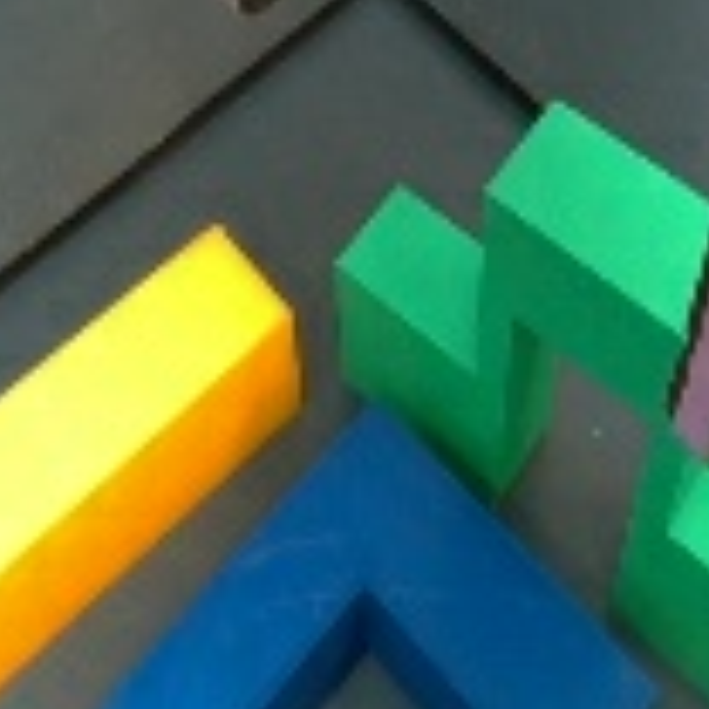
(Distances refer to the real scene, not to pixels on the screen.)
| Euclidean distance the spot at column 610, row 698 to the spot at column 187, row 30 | 23.4 cm. |
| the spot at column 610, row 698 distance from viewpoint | 26.2 cm. |
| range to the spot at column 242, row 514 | 32.5 cm. |
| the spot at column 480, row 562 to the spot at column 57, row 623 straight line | 12.2 cm. |
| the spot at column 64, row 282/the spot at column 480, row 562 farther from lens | The spot at column 64, row 282. |
